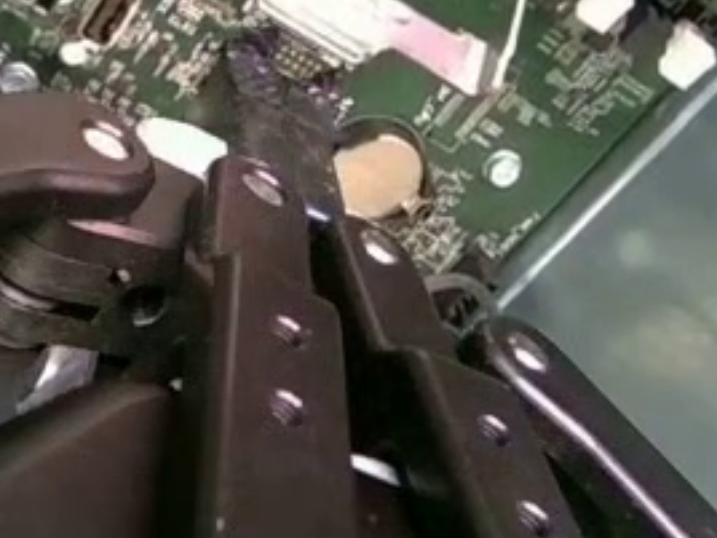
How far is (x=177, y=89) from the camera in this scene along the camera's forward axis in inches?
8.14

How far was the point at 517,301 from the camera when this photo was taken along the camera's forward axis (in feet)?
0.779

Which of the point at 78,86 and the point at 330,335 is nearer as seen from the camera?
the point at 330,335

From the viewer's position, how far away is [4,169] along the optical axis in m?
0.096

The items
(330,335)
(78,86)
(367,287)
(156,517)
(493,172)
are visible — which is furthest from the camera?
(493,172)

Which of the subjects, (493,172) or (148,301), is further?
(493,172)

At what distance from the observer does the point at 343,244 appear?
127 millimetres

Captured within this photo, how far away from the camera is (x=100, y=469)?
7.7 cm

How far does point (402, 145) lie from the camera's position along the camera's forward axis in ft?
0.707

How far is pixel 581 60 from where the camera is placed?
21.7 cm

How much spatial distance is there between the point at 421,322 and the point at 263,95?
0.048 meters

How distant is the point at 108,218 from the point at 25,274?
11mm

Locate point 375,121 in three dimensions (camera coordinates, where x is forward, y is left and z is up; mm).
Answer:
(216, -3, 30)

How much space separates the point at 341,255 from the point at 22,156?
0.134 feet

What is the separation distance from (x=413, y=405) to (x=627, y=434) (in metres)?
0.032

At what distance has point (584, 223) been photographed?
0.231 meters

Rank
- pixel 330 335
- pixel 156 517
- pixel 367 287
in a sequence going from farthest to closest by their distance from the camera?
pixel 367 287 > pixel 330 335 > pixel 156 517

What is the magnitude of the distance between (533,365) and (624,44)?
0.092 metres

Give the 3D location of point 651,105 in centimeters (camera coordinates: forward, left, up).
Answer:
(22.6, -5.8, 3.3)

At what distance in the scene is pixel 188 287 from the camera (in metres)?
0.104

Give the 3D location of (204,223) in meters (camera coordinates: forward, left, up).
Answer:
(0.110, 0.016, 0.005)

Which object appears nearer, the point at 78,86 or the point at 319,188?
the point at 319,188
